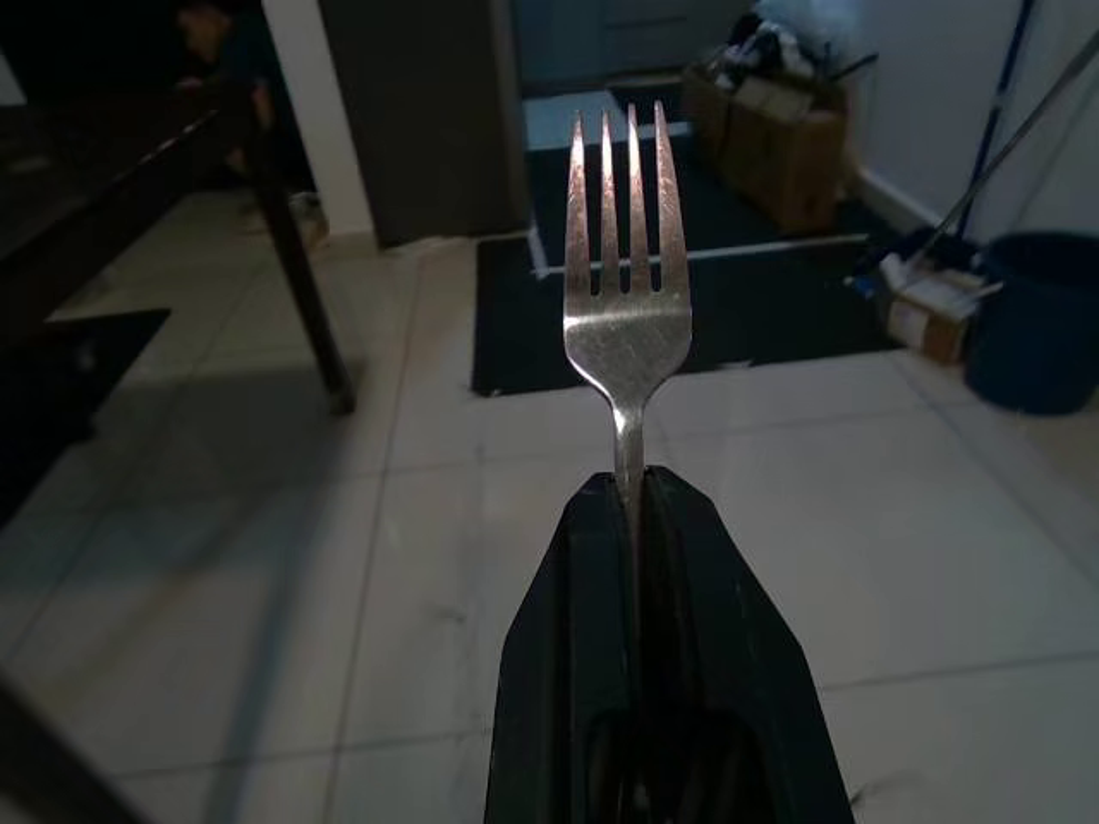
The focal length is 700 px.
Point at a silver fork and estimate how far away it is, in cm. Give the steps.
Pixel: (627, 339)
Edges: (564, 327), (691, 327)
Apparent size = 691 - 564 = 127 px
Real size ≈ 2.3 cm
Depth = focal length × real size / apparent size = 700 × 2.3 / 127 = 12.7 cm
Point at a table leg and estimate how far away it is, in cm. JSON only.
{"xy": [265, 175], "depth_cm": 118.4}
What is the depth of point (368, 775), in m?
0.850
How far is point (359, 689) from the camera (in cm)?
93.9
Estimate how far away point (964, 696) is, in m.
0.856
